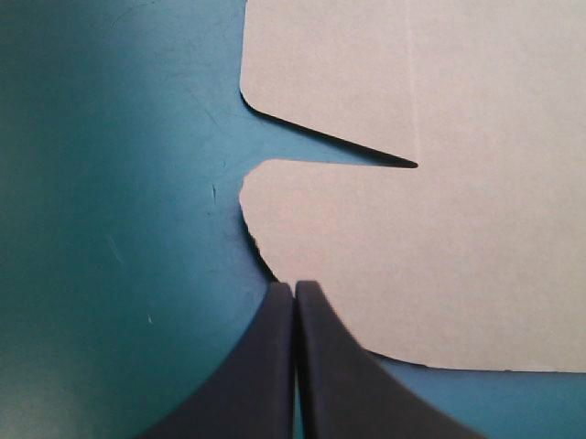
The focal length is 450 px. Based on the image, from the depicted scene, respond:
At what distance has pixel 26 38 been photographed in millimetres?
256

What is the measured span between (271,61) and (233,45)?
0.024m

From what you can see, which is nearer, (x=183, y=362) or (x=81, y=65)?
(x=183, y=362)

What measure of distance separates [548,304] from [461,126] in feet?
0.344

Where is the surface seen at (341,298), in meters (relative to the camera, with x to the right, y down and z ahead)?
(0.025, 0.050, 0.222)

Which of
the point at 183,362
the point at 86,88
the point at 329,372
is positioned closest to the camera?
the point at 329,372

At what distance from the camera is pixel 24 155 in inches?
9.16

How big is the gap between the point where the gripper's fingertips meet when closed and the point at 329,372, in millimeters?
45

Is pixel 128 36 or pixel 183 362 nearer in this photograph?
pixel 183 362

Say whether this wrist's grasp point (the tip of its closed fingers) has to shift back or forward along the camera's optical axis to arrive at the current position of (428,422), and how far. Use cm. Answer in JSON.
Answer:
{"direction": "back", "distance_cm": 6.0}

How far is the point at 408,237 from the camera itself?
0.776 feet

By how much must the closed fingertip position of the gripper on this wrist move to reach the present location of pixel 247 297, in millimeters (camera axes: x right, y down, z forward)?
(-22, 17, 99)

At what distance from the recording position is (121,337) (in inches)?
8.17

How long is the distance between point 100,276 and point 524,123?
0.246 metres

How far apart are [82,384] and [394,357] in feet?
0.461

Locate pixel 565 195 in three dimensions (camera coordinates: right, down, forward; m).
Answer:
(0.152, -0.001, 0.253)

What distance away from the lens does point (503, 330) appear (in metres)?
0.224

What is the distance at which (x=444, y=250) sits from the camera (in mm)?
236

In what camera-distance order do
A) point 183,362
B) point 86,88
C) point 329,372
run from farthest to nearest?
point 86,88
point 183,362
point 329,372

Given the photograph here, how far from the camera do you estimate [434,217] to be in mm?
242

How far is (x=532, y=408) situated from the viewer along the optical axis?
0.213 meters

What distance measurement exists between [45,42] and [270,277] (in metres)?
0.183

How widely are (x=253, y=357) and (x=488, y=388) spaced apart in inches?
6.99

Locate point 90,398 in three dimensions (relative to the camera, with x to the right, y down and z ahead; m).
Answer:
(-0.086, 0.087, 0.198)

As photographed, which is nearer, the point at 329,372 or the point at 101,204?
the point at 329,372

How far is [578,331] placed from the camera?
0.746 feet

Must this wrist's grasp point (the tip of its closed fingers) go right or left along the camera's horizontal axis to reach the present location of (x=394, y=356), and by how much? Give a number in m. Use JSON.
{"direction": "right", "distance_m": 0.048}
